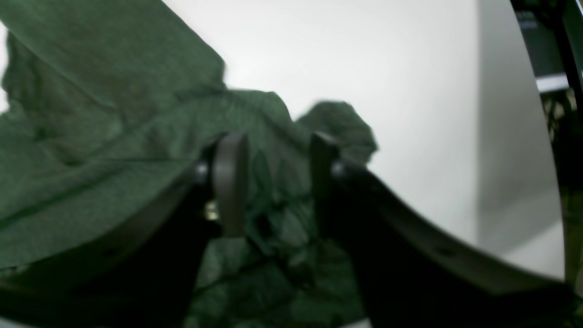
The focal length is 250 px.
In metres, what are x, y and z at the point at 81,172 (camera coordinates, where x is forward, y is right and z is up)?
(0.154, -0.130, -0.005)

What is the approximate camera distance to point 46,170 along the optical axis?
0.501 feet

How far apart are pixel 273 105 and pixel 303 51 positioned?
5.0 cm

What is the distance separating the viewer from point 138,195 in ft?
0.51

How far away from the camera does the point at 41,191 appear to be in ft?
0.50

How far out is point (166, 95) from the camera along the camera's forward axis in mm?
162

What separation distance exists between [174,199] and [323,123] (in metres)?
0.12

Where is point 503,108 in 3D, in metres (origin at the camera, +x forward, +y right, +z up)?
(0.190, 0.163, 0.043)

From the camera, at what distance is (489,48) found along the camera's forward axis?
0.625ft

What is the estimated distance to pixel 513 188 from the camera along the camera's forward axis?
0.19 m

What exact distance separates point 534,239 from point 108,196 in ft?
1.00

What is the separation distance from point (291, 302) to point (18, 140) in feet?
0.66

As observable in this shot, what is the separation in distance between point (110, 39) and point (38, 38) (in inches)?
1.74

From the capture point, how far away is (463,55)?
189mm

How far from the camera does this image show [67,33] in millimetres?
173

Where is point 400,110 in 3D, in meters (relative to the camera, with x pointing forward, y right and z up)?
(0.186, 0.081, 0.040)

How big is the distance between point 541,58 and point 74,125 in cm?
34.4

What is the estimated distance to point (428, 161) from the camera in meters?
0.19
